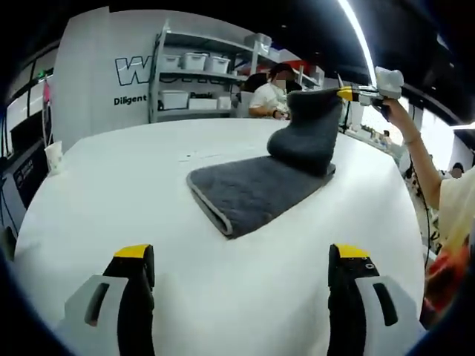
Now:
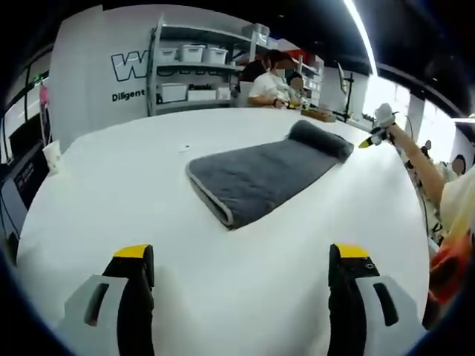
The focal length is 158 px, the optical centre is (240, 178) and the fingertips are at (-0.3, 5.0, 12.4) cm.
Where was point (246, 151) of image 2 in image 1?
[246, 163]
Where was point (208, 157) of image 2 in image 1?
[209, 168]
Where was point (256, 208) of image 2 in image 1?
[254, 218]
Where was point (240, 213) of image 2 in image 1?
[239, 223]
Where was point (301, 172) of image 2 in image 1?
[298, 184]
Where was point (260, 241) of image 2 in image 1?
[258, 250]
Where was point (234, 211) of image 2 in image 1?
[233, 222]
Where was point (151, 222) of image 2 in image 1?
[152, 228]
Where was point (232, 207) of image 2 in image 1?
[232, 217]
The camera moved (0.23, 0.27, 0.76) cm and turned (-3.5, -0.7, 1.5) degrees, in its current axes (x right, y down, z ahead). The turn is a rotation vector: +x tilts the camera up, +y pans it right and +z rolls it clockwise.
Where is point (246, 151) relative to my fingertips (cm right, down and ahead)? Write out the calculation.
In image 1: (246, 163)
Lens distortion: small
With the camera's turn undone = (246, 163) rotated by (3.5, 0.7, -1.5) degrees = (247, 153)
Disparity in y = 153 - 151 = 2 px, too small to triangulate
Estimated depth ~ 34.6 cm
Right of the camera = (x - centre x) * depth / focal length = (246 - 240) * 34.6 / 158 = 1.3 cm
Down from the camera = (y - centre y) * depth / focal length = (151 - 178) * 34.6 / 158 = -5.9 cm
Offset = (right, down, depth) - fingertips = (1.3, -5.9, 34.6) - (-0.3, 5.0, 12.4) = (1.6, -10.9, 22.2) cm
Is that point where the fingertips would close? no
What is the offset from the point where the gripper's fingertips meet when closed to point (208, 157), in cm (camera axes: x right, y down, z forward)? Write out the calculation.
In image 1: (209, 168)
Lens distortion: small
With the camera's turn undone = (209, 168) rotated by (3.5, 0.7, -1.5) degrees = (210, 159)
Disparity in x = 210 - 208 = 2 px, too small to triangulate
Estimated depth ~ 30.4 cm
Right of the camera ~ -6.4 cm
Down from the camera ~ -4.0 cm
Offset = (right, down, depth) - fingertips = (-6.4, -4.0, 30.4) - (-0.3, 5.0, 12.4) = (-6.1, -9.0, 18.0) cm
Is that point where the fingertips would close? no
